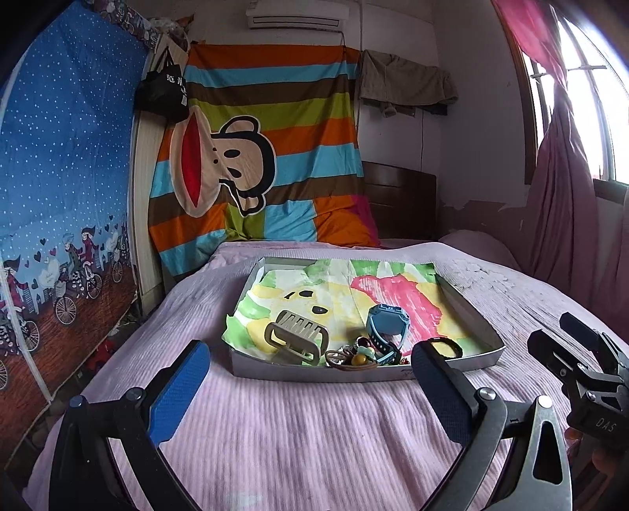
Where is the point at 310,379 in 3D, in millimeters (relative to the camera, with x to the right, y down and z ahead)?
(0, 101, 218)

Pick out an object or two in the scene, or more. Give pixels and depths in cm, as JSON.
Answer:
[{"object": "pink ribbed bedspread", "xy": [307, 440], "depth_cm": 16.1}, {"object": "striped monkey-print blanket", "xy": [271, 149], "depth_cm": 136.2}]

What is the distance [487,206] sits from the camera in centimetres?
113.7

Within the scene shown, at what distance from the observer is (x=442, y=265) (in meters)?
0.48

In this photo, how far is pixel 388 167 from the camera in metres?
1.56

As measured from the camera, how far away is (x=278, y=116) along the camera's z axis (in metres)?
1.33

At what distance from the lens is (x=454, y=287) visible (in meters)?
0.42

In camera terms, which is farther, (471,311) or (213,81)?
(213,81)

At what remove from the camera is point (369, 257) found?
51.1 centimetres

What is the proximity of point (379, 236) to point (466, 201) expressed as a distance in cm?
69.1

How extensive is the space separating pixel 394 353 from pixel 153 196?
4.477ft

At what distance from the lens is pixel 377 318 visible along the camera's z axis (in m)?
0.29

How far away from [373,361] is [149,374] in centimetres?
21.6

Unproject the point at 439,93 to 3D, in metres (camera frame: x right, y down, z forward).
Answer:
(0.973, -1.369, 1.258)

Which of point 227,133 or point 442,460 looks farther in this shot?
point 227,133

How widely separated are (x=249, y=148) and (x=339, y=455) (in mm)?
1538

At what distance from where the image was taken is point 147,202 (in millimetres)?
1049

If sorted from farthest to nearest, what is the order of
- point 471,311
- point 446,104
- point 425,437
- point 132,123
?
point 446,104
point 132,123
point 471,311
point 425,437
